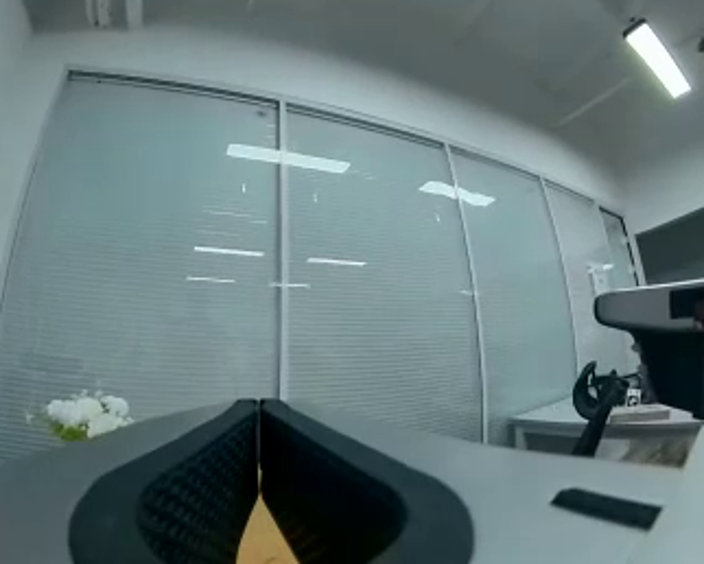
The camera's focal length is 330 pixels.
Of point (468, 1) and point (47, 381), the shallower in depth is point (47, 381).
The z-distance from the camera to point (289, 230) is 140 centimeters.
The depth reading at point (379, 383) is 147 centimeters.
